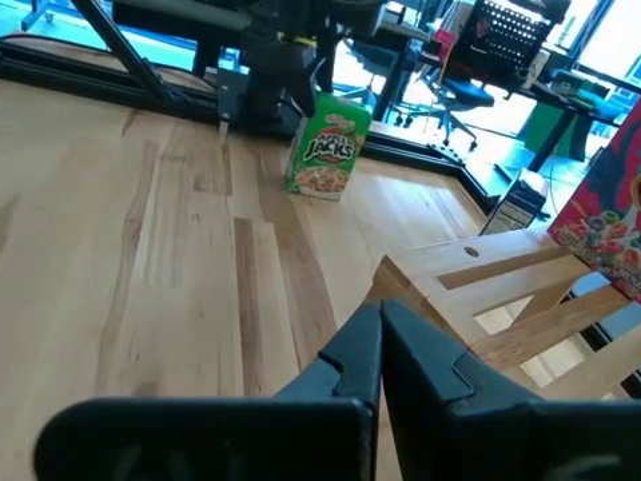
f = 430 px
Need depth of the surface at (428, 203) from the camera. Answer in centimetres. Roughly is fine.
Maybe 66cm.
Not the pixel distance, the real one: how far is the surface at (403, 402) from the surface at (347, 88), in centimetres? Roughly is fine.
Straight line: 348cm.
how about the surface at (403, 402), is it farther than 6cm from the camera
Yes.
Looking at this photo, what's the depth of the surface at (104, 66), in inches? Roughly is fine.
I'd estimate 25in.
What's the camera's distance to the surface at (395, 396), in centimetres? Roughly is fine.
9cm or so.
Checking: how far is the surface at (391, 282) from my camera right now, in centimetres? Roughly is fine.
About 20cm from the camera.
